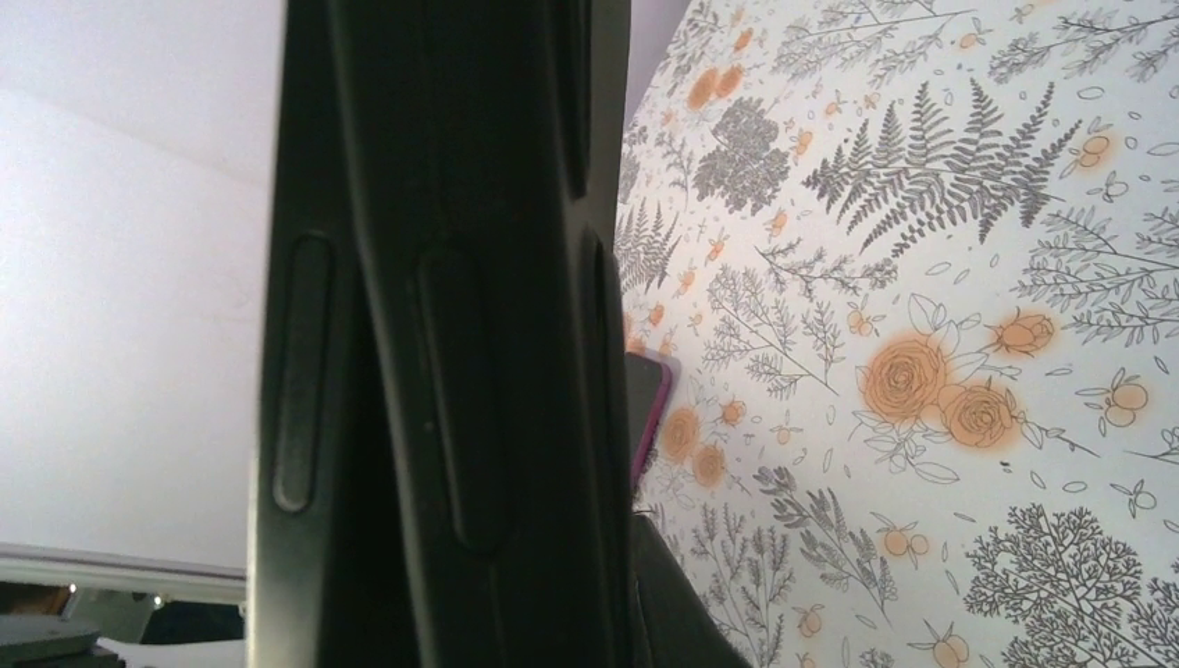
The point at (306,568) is 10 inches above the work surface.
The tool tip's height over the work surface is 8 inches.
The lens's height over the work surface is 10 inches.
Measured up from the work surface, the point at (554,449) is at 10 inches.
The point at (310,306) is 10 inches above the work surface.
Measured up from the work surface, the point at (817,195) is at 0 inches.
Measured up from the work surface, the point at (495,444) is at 10 inches.
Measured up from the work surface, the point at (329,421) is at 10 inches.
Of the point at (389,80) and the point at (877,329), the point at (877,329) is lower.
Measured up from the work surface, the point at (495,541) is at 10 inches.
